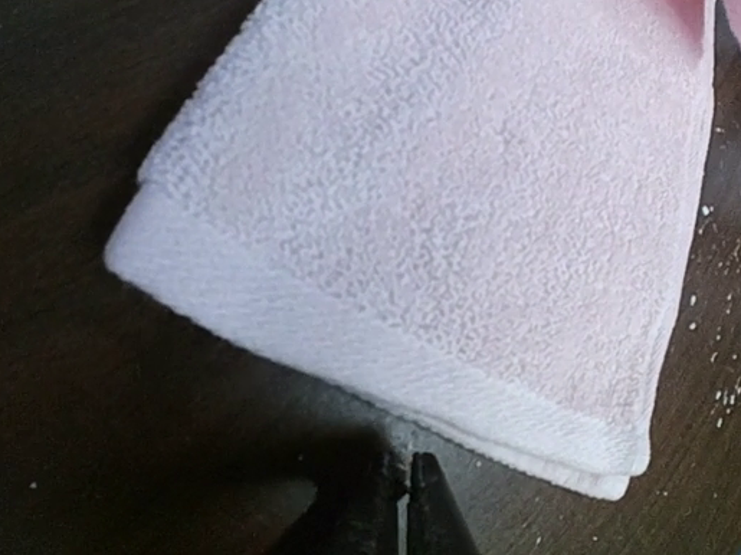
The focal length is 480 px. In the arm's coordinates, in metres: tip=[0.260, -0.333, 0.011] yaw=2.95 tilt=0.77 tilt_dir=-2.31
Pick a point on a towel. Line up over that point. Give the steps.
Towel: at (420, 194)
Where the gripper would land: (391, 469)
Gap right in the image ≈ 0.001 m
Gap up in the image ≈ 0.059 m
Image right, in the arm's axes = (cos(yaw), sin(yaw)) = (cos(2.95), sin(2.95)) = (-0.982, 0.190)
Image up, in the arm's axes = (-sin(yaw), cos(yaw)) = (-0.190, -0.982)
Move = gap right × image right + gap up × image up = 0.001 × (-0.982, 0.190) + 0.059 × (-0.190, -0.982) = (-0.012, -0.058) m
New position = tip + move = (0.260, -0.333) + (-0.012, -0.058) = (0.248, -0.391) m
Length of the move = √((-0.012)² + (-0.058)²) = 0.059 m
Lined up before moving (within 0.02 m)? 0.059 ≥ 0.02, so no
